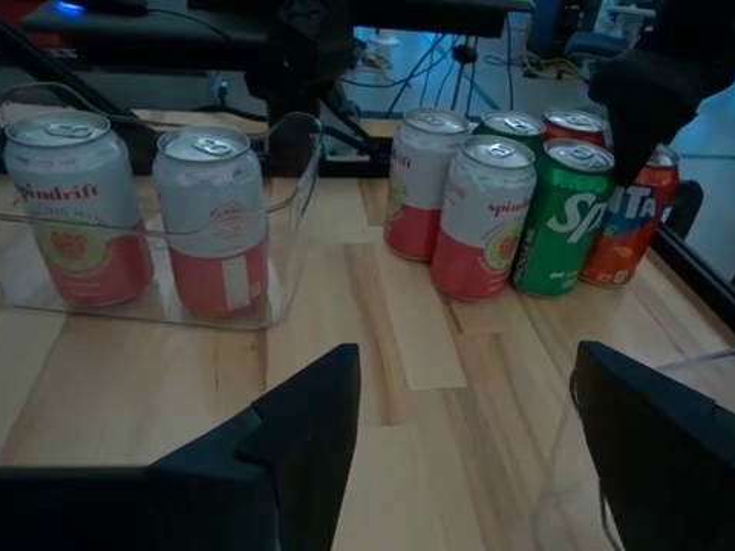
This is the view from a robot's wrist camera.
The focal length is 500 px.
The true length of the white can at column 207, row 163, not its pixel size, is 12.7cm.
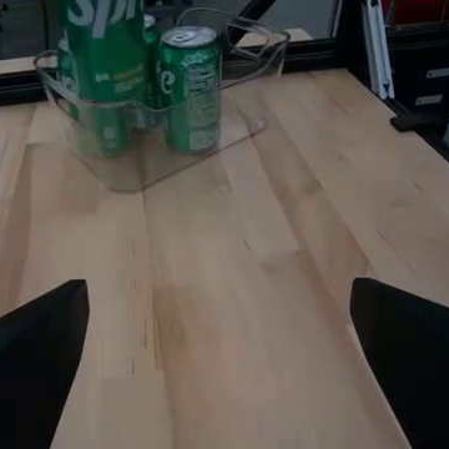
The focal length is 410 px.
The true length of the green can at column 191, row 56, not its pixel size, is 12.6cm.
